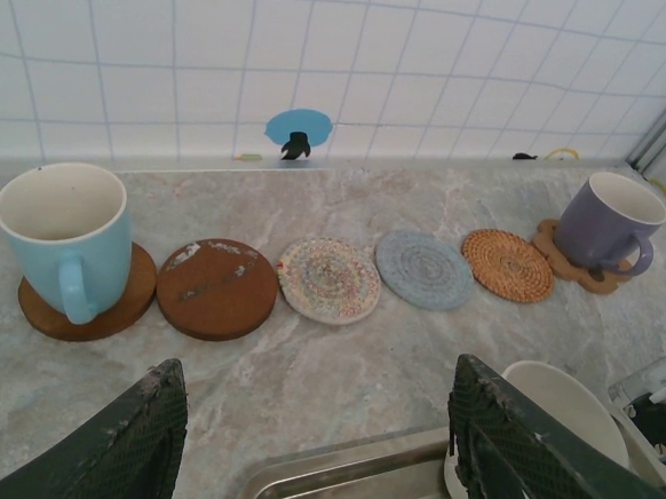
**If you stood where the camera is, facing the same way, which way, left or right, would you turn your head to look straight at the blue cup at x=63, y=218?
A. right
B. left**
B.

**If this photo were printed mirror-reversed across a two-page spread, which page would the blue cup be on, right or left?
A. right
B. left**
A.

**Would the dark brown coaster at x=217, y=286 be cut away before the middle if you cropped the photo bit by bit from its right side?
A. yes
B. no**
B.

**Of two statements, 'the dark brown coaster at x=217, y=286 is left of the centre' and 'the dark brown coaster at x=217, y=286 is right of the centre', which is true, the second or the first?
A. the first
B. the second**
A.

